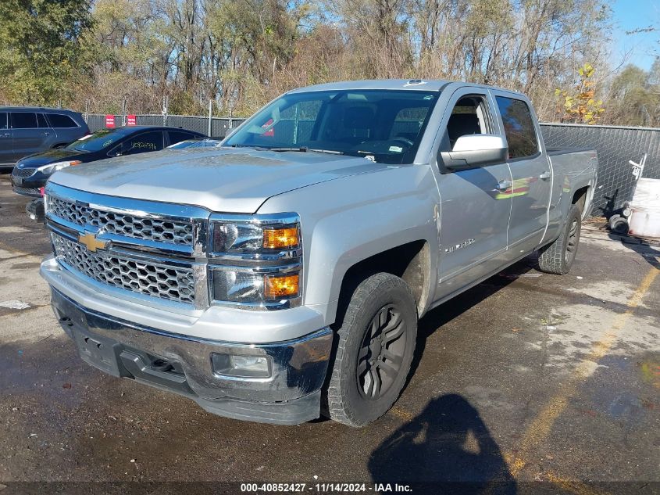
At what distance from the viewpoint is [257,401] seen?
8.61ft

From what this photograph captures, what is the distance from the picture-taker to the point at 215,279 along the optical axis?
249 cm

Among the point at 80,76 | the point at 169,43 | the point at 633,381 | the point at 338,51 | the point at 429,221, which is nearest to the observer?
the point at 429,221

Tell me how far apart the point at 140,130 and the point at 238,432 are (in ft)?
28.6

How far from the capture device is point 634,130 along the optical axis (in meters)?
10.7

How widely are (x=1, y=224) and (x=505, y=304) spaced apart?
24.8ft

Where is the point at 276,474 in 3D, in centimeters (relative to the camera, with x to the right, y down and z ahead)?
(-27, 115, 287)

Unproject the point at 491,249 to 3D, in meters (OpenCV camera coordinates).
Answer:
(1.25, 0.02, 4.36)

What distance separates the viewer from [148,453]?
301 cm

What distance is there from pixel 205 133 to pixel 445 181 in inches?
650

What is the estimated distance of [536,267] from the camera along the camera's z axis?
7.27m

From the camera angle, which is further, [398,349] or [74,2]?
[74,2]

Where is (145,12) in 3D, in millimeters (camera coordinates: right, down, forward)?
(-12357, -15708, 37781)

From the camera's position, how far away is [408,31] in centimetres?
1852

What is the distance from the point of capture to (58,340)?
4.39 metres

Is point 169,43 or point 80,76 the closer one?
point 80,76

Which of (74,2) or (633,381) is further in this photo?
(74,2)

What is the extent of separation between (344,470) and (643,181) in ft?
26.0

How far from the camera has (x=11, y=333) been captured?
449cm

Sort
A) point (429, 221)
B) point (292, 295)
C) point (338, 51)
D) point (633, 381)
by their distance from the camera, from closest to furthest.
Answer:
point (292, 295) < point (429, 221) < point (633, 381) < point (338, 51)

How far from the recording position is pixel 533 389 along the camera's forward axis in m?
3.89

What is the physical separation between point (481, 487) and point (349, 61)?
17398 millimetres

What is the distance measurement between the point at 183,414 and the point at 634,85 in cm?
2251
